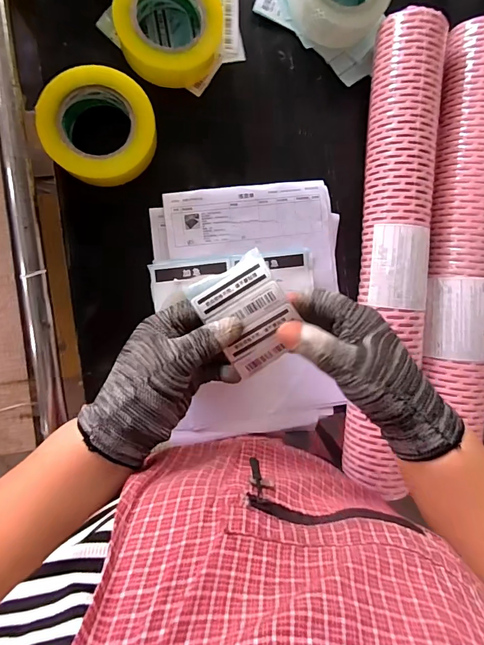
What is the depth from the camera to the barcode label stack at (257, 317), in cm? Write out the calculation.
Edges: (211, 276), (268, 365)
True size across the line of sight ≈ 8.8 cm
Apparent size = √((268 - 211)² + (365 - 276)²) = 106 px
Focal length ≈ 390 px
Depth = focal length · true size / apparent size = 390 · 8.8 / 106 = 32.4 cm
